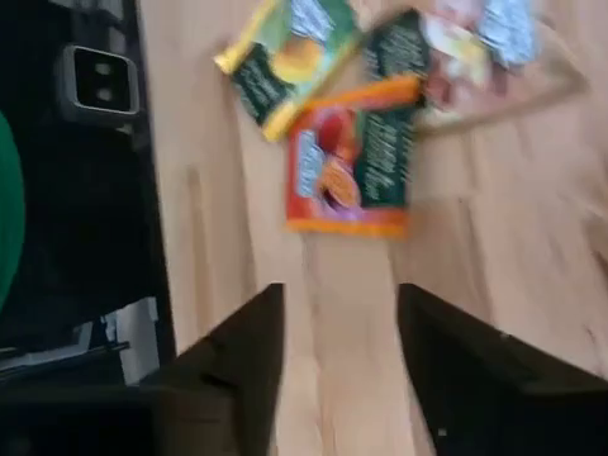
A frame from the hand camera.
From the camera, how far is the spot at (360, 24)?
around 0.183 meters

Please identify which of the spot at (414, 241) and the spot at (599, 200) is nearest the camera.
the spot at (599, 200)

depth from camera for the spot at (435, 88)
around 0.159 meters

